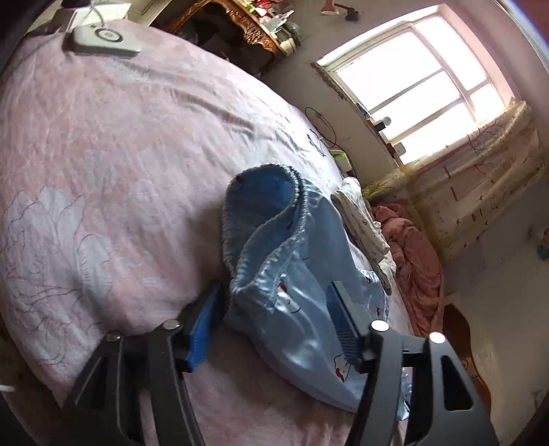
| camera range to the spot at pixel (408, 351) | 5.9 centimeters. |
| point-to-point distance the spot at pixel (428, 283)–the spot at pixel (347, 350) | 127.7 centimeters. |
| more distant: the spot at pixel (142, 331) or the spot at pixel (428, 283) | The spot at pixel (428, 283). |
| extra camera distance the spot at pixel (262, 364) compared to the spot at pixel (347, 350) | 3.5 centimeters. |
